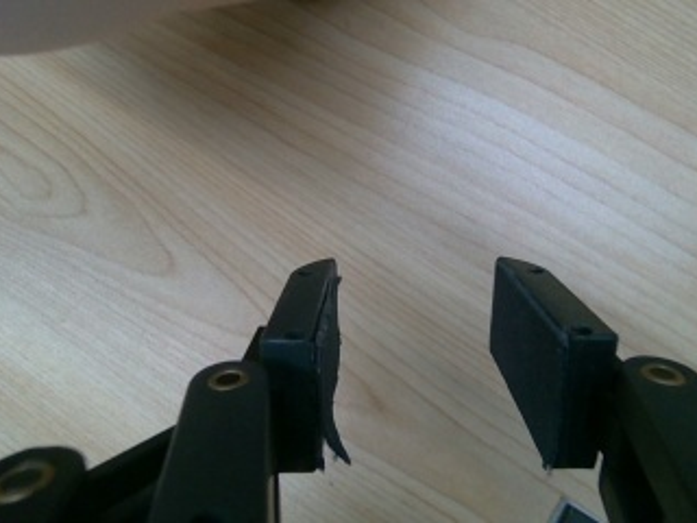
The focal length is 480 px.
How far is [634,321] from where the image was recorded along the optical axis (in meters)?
0.144

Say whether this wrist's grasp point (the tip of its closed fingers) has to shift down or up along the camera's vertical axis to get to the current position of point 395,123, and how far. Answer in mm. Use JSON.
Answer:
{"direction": "up", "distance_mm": 53}

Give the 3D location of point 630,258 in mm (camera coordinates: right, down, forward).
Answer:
(91, -1, 147)

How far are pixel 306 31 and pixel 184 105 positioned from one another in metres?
0.050

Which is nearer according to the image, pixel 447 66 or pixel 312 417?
pixel 312 417

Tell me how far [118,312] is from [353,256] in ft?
0.255

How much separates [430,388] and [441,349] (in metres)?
0.012

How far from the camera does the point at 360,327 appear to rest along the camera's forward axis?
15.0 centimetres

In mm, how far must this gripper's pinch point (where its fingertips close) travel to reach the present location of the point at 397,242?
43

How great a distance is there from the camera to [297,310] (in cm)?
8.3

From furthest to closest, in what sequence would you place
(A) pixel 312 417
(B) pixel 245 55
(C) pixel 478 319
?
(B) pixel 245 55 → (C) pixel 478 319 → (A) pixel 312 417

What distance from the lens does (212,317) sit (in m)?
0.154

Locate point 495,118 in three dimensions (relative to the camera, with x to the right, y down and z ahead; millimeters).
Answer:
(50, -48, 157)

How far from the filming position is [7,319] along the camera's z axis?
0.158m

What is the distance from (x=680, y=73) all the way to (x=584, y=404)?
0.143m

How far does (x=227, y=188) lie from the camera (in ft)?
0.525

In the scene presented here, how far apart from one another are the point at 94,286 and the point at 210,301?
38mm

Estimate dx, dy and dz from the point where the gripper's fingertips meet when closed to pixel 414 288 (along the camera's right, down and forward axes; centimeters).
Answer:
(0.6, 0.2, 3.9)

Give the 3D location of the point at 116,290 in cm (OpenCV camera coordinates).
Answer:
(-7.5, 1.0, 15.7)

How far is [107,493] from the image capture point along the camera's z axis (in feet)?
0.202

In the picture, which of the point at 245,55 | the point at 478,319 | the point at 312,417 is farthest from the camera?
the point at 245,55

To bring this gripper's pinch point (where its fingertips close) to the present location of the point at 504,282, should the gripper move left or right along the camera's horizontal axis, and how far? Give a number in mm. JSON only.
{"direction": "right", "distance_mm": 17}

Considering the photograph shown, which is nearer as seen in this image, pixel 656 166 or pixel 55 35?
pixel 55 35

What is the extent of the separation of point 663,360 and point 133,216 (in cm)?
15.3

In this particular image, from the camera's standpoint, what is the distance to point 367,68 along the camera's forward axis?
163mm

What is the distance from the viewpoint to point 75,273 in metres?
0.159
